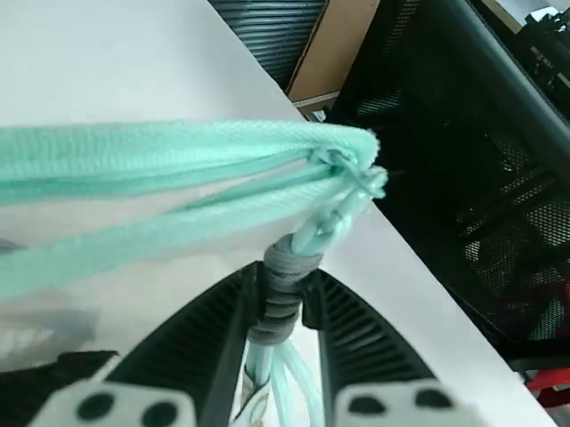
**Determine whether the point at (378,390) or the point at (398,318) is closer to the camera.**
point at (378,390)

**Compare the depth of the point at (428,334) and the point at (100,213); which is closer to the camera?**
point at (100,213)

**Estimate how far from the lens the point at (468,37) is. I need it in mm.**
322

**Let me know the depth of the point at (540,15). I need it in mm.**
880

